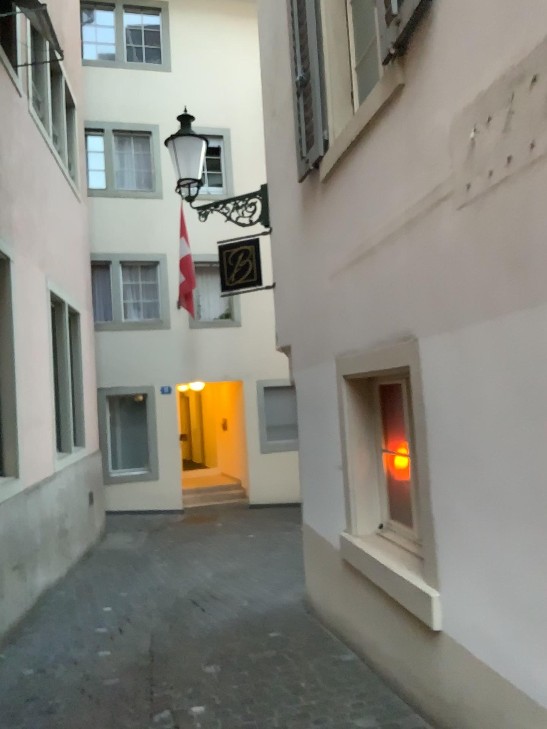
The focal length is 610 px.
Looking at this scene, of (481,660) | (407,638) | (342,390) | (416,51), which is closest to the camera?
(481,660)

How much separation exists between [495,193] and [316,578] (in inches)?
139

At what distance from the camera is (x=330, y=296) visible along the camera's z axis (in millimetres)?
4227

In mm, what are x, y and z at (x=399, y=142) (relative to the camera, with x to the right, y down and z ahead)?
(627, -1061, 3041)

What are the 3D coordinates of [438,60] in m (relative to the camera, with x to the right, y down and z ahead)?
(0.70, -1.24, 2.57)

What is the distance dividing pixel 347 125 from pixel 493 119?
173cm

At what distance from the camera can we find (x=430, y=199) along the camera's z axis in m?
2.70

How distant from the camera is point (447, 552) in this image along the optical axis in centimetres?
269

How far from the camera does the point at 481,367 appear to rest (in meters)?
2.37

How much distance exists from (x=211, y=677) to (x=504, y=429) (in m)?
2.65

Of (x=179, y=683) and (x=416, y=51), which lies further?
(x=179, y=683)

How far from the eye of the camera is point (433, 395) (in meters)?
2.79

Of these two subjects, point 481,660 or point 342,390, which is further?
point 342,390

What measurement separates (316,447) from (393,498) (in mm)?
958

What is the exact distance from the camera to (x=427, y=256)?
9.10 feet

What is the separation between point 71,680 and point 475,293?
349 cm

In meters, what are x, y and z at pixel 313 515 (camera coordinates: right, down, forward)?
(0.32, 1.23, 4.77)

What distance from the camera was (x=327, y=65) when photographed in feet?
13.7

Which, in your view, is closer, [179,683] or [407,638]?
[407,638]

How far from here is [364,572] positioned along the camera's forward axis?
143 inches

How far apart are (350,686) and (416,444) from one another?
61.6 inches

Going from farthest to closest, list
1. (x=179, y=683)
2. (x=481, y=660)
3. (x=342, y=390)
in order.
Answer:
(x=342, y=390), (x=179, y=683), (x=481, y=660)

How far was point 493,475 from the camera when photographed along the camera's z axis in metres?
2.31
